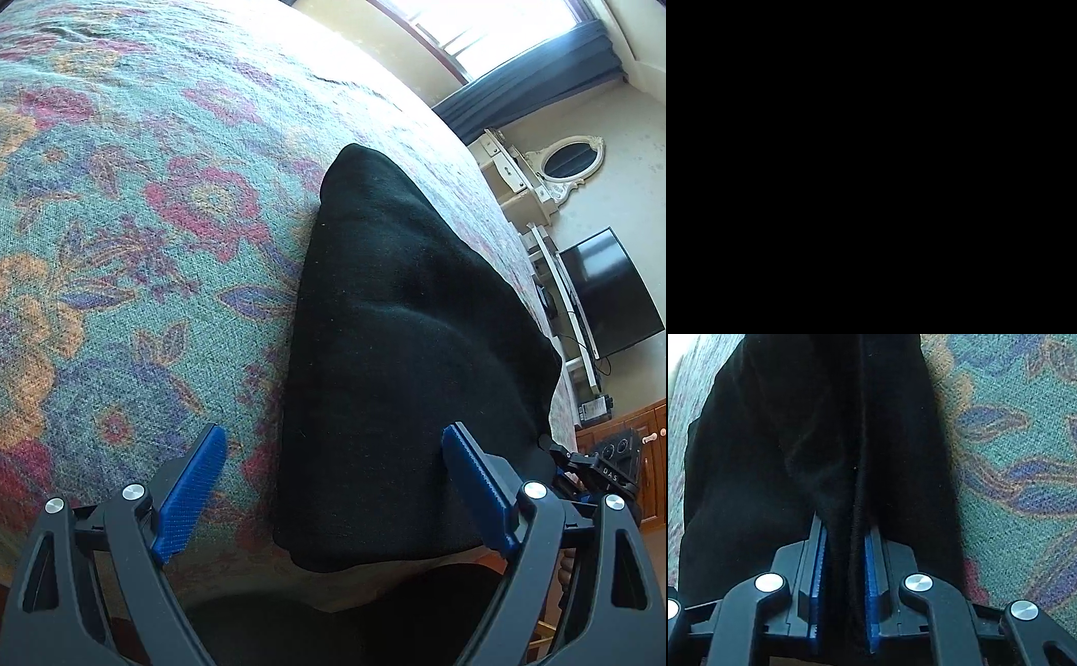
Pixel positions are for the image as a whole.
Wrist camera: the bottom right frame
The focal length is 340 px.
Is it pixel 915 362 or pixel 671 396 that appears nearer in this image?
pixel 915 362

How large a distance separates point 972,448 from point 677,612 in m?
0.113

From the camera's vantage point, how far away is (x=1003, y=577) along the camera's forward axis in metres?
0.110

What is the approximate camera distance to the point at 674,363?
127.0 cm

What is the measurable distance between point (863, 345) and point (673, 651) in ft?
0.398

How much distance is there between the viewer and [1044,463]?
0.104 meters

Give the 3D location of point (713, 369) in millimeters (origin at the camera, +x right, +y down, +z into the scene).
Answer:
(-348, -275, 649)

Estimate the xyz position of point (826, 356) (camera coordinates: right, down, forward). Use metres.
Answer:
(-0.018, -0.056, 0.125)

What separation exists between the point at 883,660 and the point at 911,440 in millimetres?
84

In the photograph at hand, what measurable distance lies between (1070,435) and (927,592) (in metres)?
0.067

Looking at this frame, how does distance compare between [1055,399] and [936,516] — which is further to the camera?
[936,516]

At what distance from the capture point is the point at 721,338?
660 mm

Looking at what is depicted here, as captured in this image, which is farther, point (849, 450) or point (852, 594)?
point (849, 450)

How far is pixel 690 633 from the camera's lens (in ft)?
0.230

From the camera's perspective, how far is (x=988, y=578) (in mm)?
115

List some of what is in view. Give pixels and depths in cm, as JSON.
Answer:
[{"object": "pants", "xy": [813, 405], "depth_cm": 12.6}]

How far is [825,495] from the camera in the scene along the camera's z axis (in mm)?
119

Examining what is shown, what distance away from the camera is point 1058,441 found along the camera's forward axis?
0.100m
